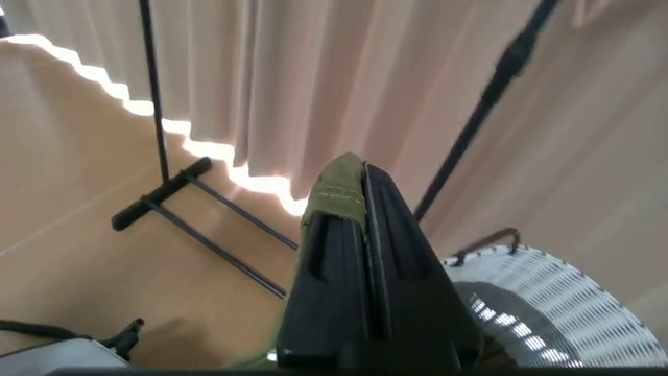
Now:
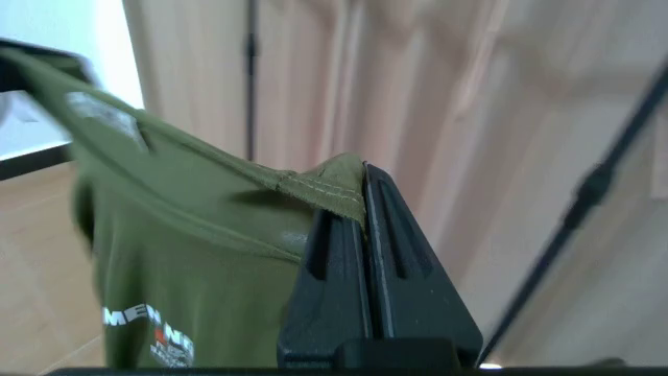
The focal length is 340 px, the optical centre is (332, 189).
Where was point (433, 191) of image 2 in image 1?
[359, 91]
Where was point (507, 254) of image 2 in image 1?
[427, 154]
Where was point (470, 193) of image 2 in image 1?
[395, 92]
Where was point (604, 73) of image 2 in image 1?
out of view
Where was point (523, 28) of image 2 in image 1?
out of view
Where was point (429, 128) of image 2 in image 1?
[356, 17]
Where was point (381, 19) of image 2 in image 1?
out of view
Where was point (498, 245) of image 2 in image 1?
[419, 146]
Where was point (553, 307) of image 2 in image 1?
[463, 202]
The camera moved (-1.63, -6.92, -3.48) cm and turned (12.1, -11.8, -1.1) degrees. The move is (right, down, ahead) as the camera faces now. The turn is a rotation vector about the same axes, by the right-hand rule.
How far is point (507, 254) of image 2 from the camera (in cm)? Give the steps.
Same point in image 1: (427, 154)
Lens distortion: small
Corrected for the turn = (427, 154) rotated by (-12.1, 11.8, 1.1) degrees = (509, 229)
Parallax in y = 229 - 254 = -25 px
Pixels from centre = 229 - 189 = 40 px
Depth = (focal length * move down - pixels from centre * move ahead) / parallax = (340 * (-6.92) - 40 * (-3.48)) / (-25) = (-2352.8 - (-139.2)) / (-25) = -2213.6 / (-25) = 88.5 cm
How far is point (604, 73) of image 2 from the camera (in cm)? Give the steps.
Same point in image 1: out of view, so can't triangulate
Depth by eye ~ 58.6 cm
